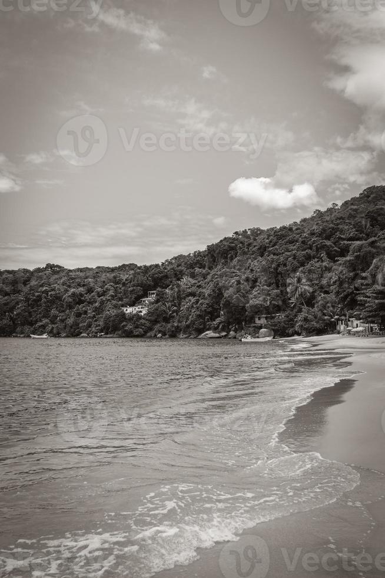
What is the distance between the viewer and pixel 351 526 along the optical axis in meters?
4.48

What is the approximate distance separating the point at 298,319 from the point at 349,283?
1212cm

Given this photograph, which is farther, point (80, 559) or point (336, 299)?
point (336, 299)

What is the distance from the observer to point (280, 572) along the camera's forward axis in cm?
376

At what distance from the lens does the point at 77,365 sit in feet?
100

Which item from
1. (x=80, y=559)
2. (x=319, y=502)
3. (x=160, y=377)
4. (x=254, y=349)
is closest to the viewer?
(x=80, y=559)

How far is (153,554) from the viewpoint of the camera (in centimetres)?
421

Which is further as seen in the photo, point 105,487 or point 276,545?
point 105,487

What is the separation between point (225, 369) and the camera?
2444cm

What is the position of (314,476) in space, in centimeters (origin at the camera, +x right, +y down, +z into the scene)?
(186, 287, 609)

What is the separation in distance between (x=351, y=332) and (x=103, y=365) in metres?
36.7

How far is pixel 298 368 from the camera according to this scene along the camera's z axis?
72.9ft

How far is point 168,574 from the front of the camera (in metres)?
3.82

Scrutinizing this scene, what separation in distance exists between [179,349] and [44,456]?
42.7 m

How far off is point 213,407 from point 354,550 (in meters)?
8.39

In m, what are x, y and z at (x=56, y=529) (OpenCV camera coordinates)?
(-1.67, 2.94, 4.86)

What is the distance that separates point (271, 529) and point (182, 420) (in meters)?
6.21

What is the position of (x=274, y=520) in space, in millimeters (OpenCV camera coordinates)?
(990, 2786, 4793)

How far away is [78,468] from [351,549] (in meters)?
4.76

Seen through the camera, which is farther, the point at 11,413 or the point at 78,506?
the point at 11,413

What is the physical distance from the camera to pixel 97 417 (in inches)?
453

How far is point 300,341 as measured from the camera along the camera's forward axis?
188ft

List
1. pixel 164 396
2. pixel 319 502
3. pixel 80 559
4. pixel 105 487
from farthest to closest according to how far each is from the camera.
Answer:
pixel 164 396, pixel 105 487, pixel 319 502, pixel 80 559
